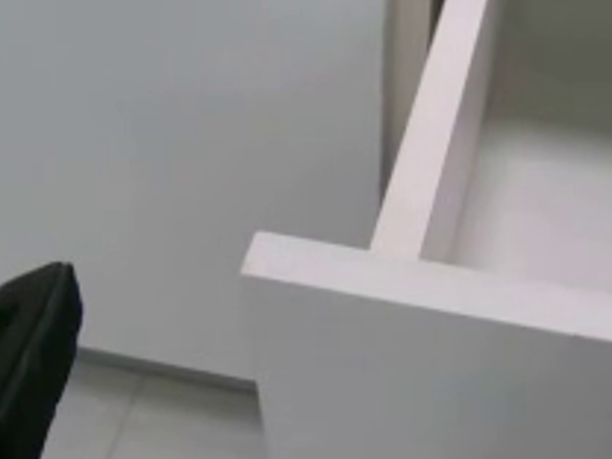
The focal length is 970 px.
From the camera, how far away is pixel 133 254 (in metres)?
0.632

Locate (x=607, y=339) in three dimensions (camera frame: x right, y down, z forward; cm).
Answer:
(7.7, 2.8, 24.2)

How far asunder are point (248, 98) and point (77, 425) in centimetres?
44.4

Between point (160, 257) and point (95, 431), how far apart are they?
0.934 feet

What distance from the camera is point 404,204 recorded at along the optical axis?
1.172 feet

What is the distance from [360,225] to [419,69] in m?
0.113

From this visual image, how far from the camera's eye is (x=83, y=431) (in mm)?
848

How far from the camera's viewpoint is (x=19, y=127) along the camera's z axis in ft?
1.917

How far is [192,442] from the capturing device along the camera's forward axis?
0.829 metres

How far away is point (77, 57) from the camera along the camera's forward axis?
53.4cm

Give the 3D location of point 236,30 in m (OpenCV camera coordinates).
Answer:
(-0.032, -0.096, 0.493)

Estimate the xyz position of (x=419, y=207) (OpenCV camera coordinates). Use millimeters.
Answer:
(42, -8, 356)

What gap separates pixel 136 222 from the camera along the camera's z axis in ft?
2.006

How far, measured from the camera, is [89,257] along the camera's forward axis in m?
0.653

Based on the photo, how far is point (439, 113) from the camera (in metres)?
0.396
